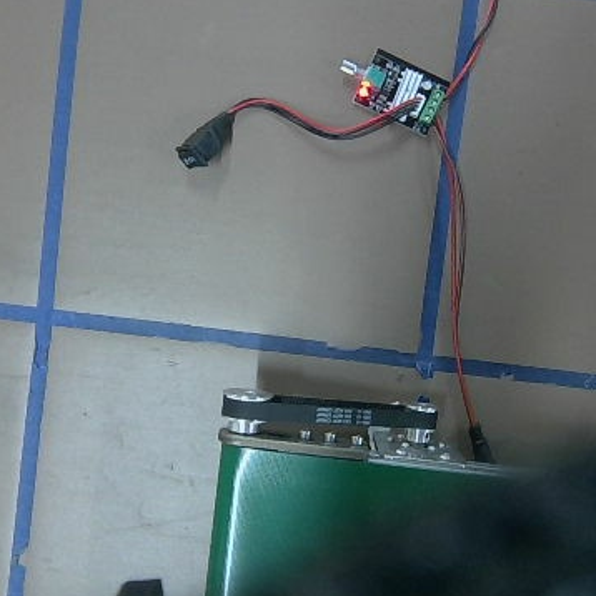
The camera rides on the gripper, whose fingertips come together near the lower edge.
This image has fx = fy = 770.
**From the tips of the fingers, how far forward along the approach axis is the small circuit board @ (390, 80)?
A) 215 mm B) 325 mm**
B)

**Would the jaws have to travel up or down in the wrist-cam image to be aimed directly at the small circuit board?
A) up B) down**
A)

